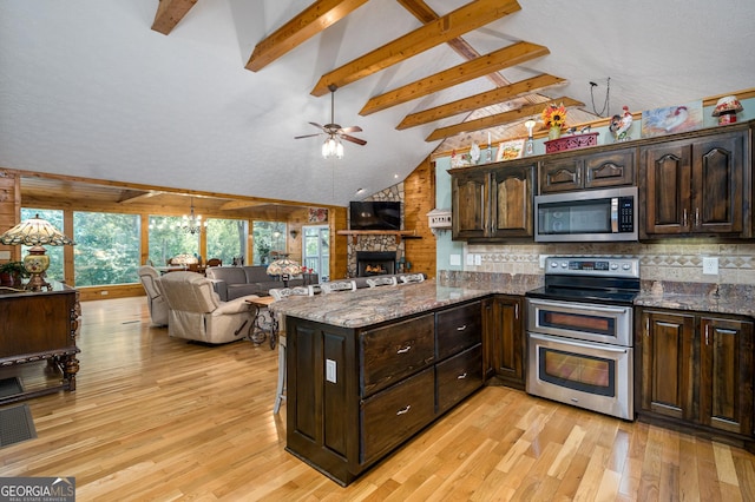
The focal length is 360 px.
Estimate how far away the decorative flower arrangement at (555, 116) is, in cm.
306.6
